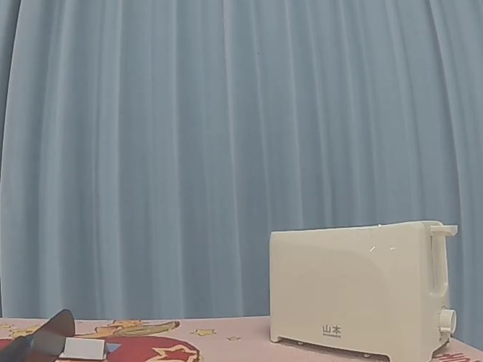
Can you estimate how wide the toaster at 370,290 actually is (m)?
0.15 m

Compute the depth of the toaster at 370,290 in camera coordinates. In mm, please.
412 mm

